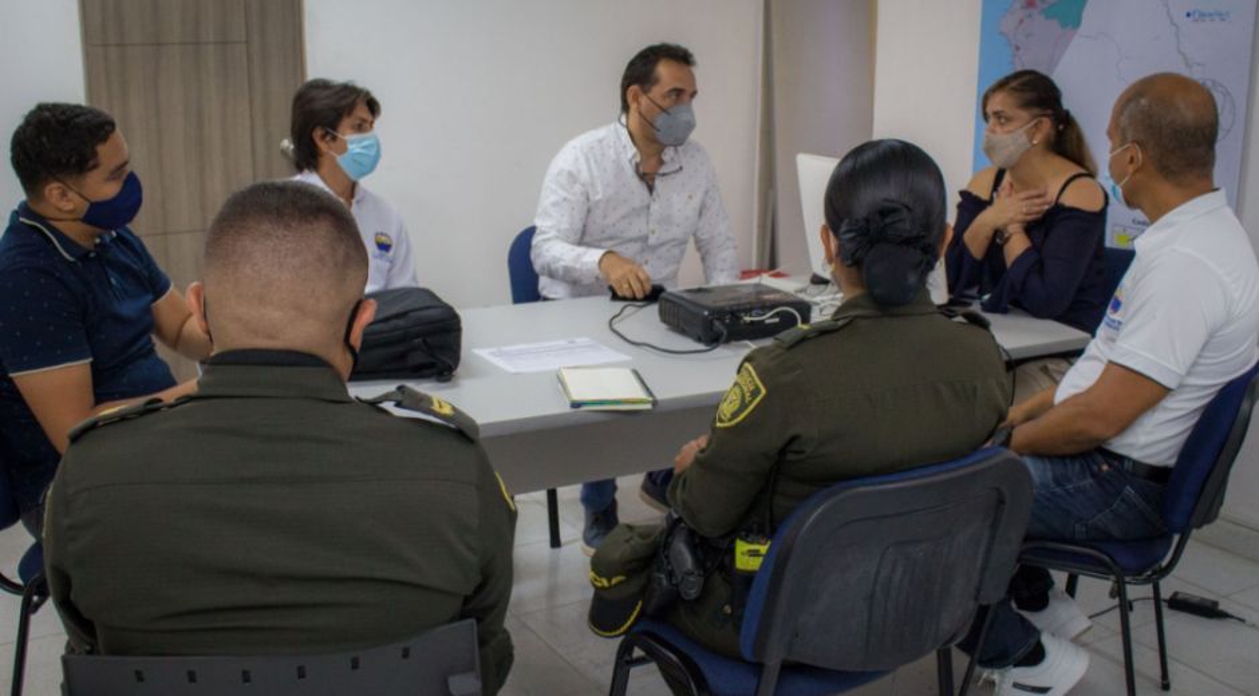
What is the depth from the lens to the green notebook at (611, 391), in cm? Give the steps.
Edge pixels: (561, 388), (648, 388)
True size across the view ≈ 16.7 cm
Size in pixels = 648 - 561 = 87 px
Focal length ≈ 1110 px
Depth = focal length · true size / size in pixels = 1110 · 16.7 / 87 = 213.1 cm
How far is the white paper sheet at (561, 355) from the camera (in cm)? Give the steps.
Edge pixels: (473, 349), (630, 360)
True size across the view ≈ 35.1 cm
Size in pixels = √((630 - 473)² + (360 - 349)²) = 157 px
Depth = focal length · true size / size in pixels = 1110 · 35.1 / 157 = 248.2 cm
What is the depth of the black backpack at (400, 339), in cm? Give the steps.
Edge pixels: (362, 336), (462, 336)
True size across the view ≈ 20.2 cm
Size in pixels = 462 - 362 = 100 px
Depth = focal length · true size / size in pixels = 1110 · 20.2 / 100 = 224.2 cm
